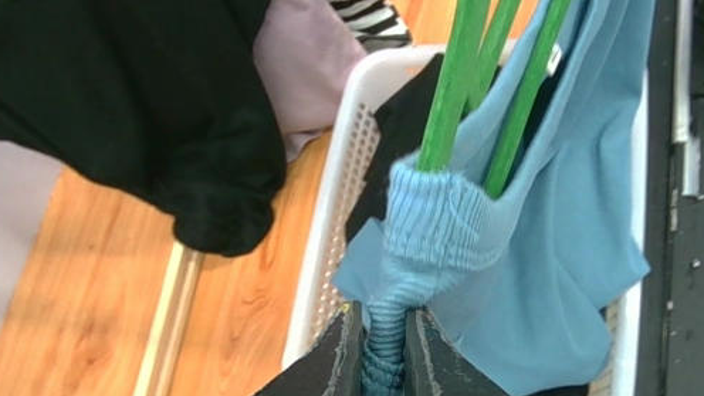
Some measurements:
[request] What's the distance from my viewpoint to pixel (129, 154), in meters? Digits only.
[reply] 0.589
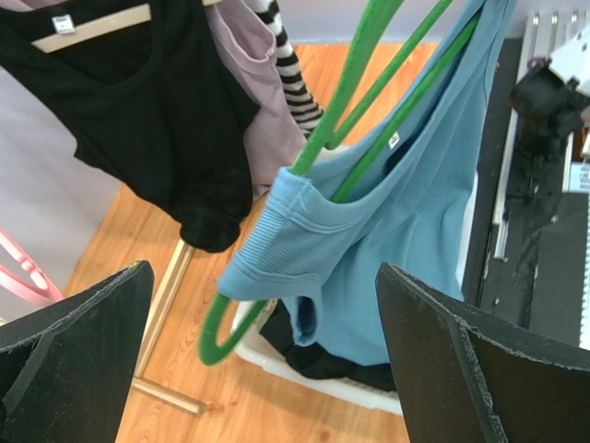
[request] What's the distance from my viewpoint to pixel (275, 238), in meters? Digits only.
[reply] 0.221
